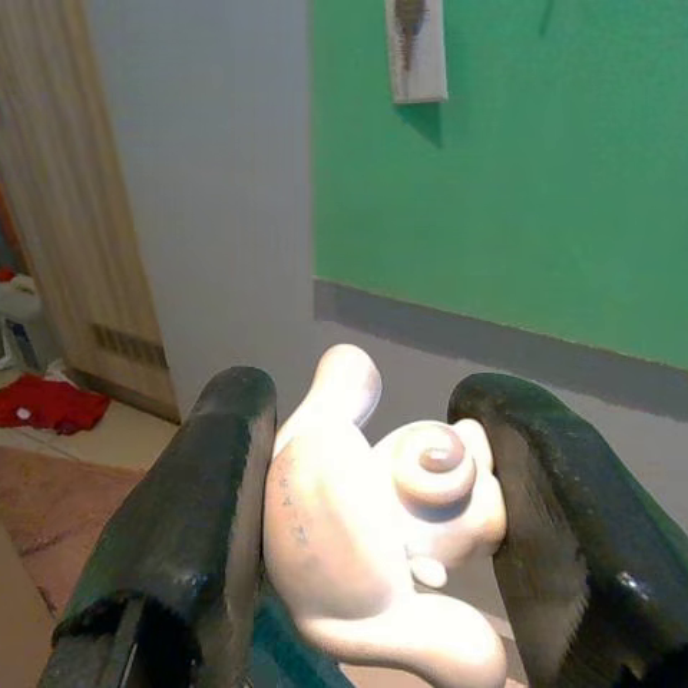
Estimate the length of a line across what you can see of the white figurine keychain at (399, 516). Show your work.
Real span ≈ 3.3 cm
Edges: (265, 516), (505, 516)
Span in the image = 505 − 265 = 240 px
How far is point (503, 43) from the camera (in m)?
0.419
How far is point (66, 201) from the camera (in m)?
0.987
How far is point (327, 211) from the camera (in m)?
0.561
